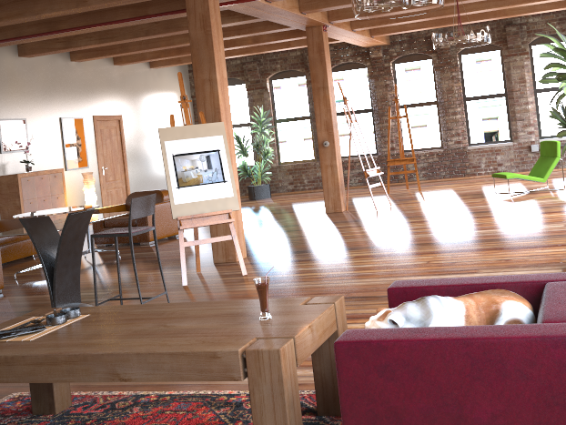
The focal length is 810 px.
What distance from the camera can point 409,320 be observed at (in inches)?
129

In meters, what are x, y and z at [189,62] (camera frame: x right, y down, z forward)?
(-1.99, -3.20, 17.04)

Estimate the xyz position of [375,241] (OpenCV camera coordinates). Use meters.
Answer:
(1.08, 0.34, 9.50)

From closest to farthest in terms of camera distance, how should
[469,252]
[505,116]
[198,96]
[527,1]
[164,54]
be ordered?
1. [469,252]
2. [198,96]
3. [527,1]
4. [164,54]
5. [505,116]

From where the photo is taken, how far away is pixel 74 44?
12888 mm

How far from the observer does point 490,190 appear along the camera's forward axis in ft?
46.0

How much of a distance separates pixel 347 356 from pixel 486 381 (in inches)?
19.2

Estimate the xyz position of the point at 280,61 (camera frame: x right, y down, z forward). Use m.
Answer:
(-0.05, -3.47, 18.30)

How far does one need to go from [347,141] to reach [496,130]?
3323mm

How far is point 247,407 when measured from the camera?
4171 mm

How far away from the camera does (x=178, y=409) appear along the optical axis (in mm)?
4272

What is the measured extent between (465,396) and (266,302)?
1096mm

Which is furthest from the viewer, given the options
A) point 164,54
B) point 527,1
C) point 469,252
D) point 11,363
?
point 164,54

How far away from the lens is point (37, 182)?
12980 mm

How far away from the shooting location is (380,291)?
6.66 meters

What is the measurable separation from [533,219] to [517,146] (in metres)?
7.43

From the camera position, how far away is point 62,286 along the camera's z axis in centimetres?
706

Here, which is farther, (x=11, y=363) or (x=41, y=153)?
(x=41, y=153)

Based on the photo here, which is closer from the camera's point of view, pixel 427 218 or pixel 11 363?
pixel 11 363

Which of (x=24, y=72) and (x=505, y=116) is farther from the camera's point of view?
(x=505, y=116)

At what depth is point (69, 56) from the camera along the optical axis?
14.6 metres

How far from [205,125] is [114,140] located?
7.98 m

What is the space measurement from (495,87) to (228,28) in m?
6.50
